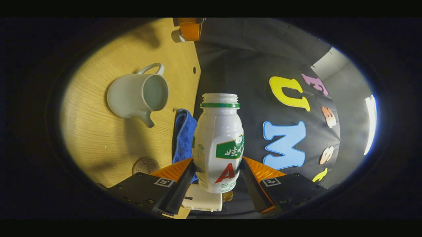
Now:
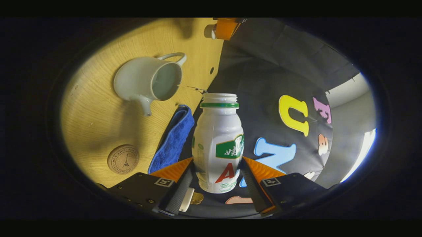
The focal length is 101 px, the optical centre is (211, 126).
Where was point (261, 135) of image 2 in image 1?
[266, 119]
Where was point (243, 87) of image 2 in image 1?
[231, 78]
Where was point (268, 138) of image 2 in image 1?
[273, 120]
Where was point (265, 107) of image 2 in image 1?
[259, 91]
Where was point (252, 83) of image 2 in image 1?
[237, 71]
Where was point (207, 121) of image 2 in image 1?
moved
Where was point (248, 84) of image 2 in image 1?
[235, 73]
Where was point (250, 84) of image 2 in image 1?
[236, 73]
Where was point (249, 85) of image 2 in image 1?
[236, 74]
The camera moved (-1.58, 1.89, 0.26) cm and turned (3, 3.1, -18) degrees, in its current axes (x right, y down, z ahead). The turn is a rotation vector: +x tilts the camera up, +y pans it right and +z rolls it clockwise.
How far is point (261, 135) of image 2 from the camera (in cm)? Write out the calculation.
In image 1: (266, 119)
Lens distortion: too large to triangulate
Depth by eye ~ 50.5 cm
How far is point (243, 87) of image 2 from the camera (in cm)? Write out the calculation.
In image 1: (231, 78)
Lens distortion: too large to triangulate
Depth by eye ~ 52.1 cm
